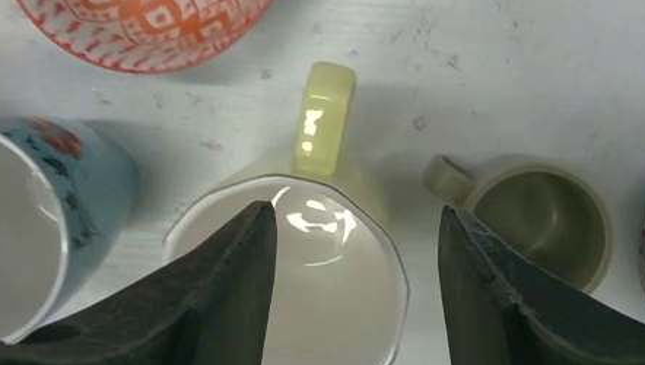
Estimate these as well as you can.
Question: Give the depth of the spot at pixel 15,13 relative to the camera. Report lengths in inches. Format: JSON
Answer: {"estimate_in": 12.3}

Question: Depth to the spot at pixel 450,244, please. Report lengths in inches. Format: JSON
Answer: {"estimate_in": 4.9}

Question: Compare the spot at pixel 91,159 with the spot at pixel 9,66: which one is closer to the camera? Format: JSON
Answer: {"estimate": "spot at pixel 91,159"}

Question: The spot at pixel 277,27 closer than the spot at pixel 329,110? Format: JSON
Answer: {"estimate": false}

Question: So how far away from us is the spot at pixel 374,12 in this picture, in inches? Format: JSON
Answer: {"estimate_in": 11.8}

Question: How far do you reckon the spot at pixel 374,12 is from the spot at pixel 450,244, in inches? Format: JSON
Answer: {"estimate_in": 7.8}

